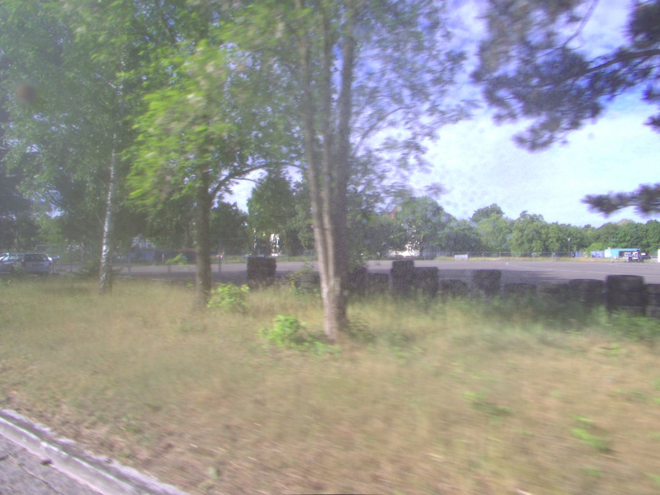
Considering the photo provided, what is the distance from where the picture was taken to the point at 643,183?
6216mm

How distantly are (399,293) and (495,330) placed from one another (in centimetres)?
331

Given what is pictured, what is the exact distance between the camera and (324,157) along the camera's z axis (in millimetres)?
5930

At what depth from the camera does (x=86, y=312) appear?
8.27 meters

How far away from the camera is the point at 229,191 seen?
8553mm

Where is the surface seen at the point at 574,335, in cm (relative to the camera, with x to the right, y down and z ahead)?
(349, 120, 574)

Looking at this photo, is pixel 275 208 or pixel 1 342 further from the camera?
pixel 275 208

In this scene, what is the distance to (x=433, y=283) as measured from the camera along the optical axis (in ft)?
32.1

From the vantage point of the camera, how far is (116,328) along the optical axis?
6.04 metres

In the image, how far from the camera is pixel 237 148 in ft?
13.8

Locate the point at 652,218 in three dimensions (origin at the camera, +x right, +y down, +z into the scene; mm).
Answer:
(5377, -470, 6724)

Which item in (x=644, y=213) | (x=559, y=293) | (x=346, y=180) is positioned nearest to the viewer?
(x=346, y=180)

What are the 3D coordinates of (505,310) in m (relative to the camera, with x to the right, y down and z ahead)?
(3.45, 1.19, 7.94)

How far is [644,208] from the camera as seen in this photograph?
6.69 m

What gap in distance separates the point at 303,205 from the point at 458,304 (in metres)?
3.92

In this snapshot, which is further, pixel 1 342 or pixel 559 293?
pixel 559 293

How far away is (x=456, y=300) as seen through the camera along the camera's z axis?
8.72 meters

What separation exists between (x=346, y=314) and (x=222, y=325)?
2158mm

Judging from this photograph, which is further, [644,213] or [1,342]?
[644,213]

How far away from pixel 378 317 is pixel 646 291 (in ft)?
17.8

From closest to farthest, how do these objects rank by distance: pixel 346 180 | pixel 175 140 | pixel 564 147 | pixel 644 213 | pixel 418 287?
pixel 175 140 < pixel 346 180 < pixel 564 147 < pixel 644 213 < pixel 418 287

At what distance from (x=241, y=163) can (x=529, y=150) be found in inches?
201

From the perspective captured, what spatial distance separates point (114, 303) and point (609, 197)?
9.41 metres
